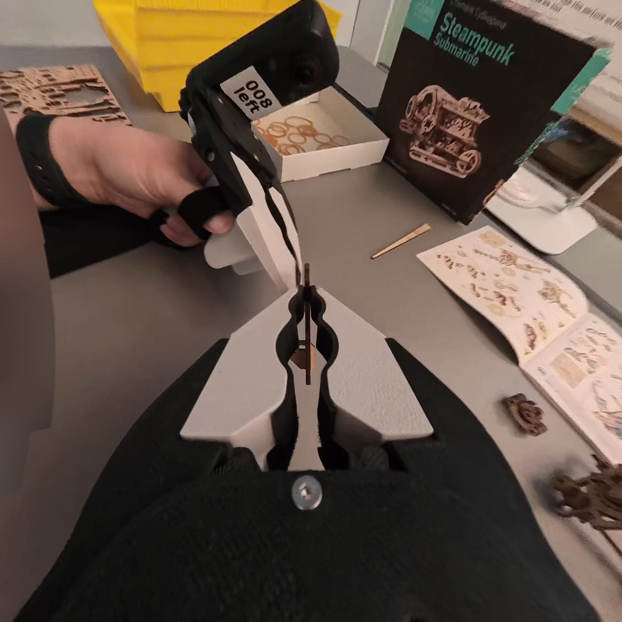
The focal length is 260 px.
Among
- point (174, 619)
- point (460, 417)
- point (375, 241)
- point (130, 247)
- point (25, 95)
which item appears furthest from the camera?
point (25, 95)

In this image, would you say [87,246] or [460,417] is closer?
[460,417]

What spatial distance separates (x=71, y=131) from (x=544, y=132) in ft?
1.280

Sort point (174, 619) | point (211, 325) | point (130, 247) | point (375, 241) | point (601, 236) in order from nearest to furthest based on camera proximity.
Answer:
1. point (174, 619)
2. point (211, 325)
3. point (130, 247)
4. point (375, 241)
5. point (601, 236)

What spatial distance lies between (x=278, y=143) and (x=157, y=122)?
0.162 m

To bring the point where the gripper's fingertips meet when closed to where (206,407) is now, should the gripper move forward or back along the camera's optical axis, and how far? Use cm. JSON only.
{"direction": "back", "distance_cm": 8.2}

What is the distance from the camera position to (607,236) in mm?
390

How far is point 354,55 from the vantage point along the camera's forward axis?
604 mm

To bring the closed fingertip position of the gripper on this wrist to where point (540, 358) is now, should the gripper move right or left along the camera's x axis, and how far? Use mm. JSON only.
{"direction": "right", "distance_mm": 223}

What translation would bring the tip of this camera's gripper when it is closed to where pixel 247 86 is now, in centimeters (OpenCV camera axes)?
(-4.4, -14.8, 3.4)

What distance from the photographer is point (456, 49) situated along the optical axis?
0.265 meters

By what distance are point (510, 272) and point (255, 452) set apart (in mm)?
345

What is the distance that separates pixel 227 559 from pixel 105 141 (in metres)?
0.246

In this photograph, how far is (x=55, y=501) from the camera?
150 millimetres

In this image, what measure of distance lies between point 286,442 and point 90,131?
256 mm

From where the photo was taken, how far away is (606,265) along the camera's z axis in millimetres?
352

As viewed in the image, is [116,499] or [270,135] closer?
[116,499]

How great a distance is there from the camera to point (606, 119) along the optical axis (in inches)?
9.91

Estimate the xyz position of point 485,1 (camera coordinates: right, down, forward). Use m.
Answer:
(0.157, -0.278, 0.234)

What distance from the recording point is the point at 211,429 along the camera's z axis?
0.215 ft

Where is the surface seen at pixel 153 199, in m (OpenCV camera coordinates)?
(-0.119, -0.084, 0.197)

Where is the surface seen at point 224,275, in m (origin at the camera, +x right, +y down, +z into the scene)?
(-0.081, -0.033, 0.246)

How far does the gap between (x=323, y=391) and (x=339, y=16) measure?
1.782ft

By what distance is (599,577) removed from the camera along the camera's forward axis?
0.566 ft

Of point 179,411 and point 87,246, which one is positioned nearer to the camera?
point 179,411

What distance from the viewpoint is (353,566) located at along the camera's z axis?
0.041 metres

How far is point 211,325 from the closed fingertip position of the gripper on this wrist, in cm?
10.8
